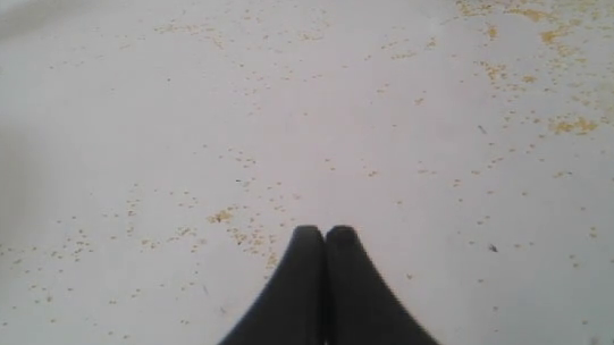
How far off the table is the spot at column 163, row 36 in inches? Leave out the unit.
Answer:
0.0
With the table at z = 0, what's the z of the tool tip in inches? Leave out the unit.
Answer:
5.0
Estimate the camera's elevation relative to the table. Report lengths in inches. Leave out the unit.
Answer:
9.0
